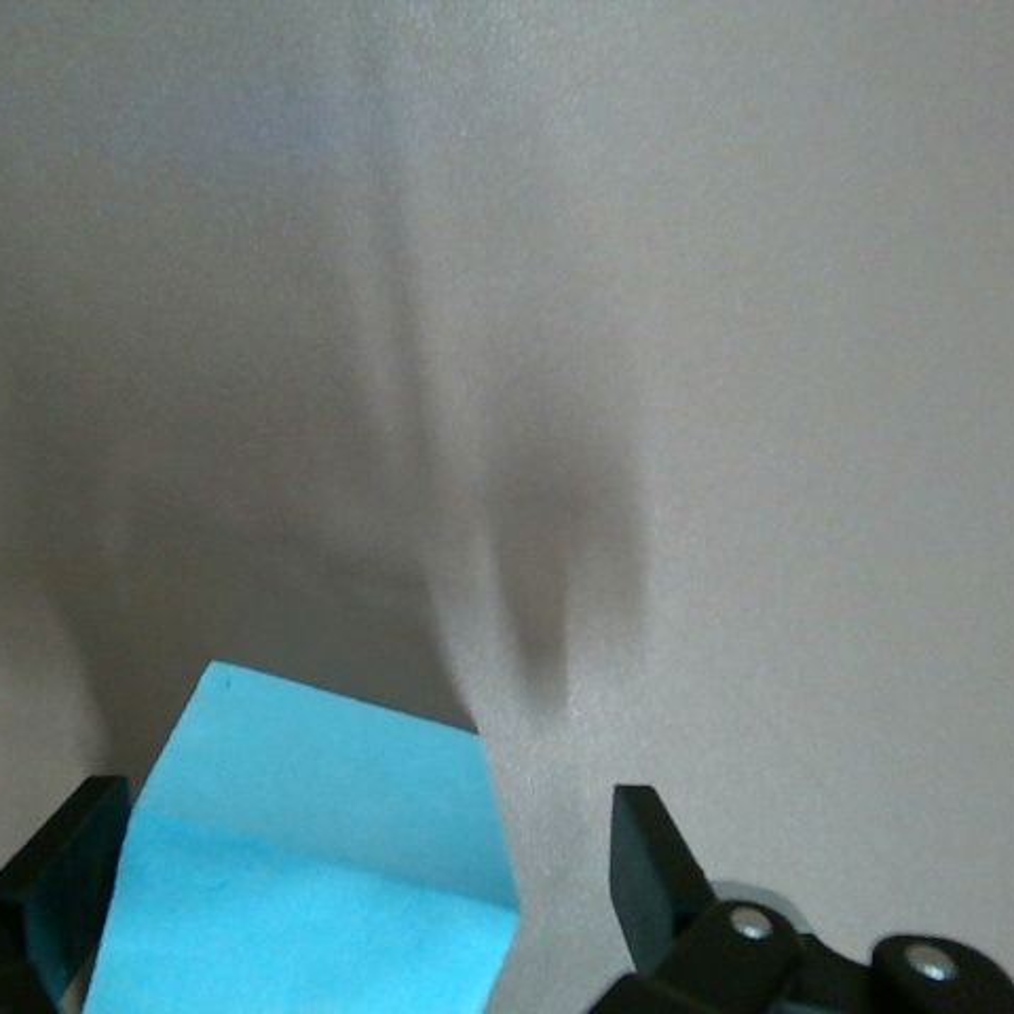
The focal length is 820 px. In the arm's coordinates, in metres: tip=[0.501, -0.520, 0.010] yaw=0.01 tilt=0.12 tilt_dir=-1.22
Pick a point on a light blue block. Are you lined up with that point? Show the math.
Light blue block: pixel (303, 862)
Where the gripper would land: (373, 825)
Gap right in the image ≈ -0.009 m
Gap up in the image ≈ 0.021 m, ignoring height (the point only appears below the landing spot because of the viewpoint)
Image right, in the arm's axes = (cos(yaw), sin(yaw)) = (cos(0.01), sin(0.01)) = (1.000, 0.010)
Image up, in the arm's axes = (-sin(yaw), cos(yaw)) = (-0.010, 1.000)
Move = gap right × image right + gap up × image up = -0.009 × (1.000, 0.010) + 0.021 × (-0.010, 1.000) = (-0.009, 0.021) m
Goal = tip + move = (0.501, -0.520) + (-0.009, 0.021) = (0.492, -0.499) m
Distance to move = √((-0.009)² + 0.021²) = 0.023 m
Lined up (within 0.02 m)? 0.023 ≥ 0.02, so no
